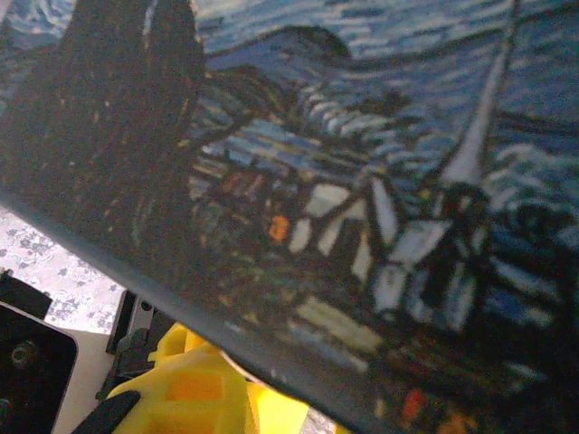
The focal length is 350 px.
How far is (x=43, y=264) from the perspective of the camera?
54.8 centimetres

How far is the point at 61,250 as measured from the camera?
56.5cm

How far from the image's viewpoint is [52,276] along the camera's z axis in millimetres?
556

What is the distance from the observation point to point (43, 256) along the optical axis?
1.795ft

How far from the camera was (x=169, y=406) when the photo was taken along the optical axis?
0.195 feet

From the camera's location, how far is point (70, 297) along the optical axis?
1.890 ft

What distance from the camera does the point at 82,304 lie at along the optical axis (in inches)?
23.21

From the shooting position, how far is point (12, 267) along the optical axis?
0.52 m

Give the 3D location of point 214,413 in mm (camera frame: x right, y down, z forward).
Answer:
(-13, 33, 59)

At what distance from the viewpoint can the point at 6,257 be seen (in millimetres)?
517
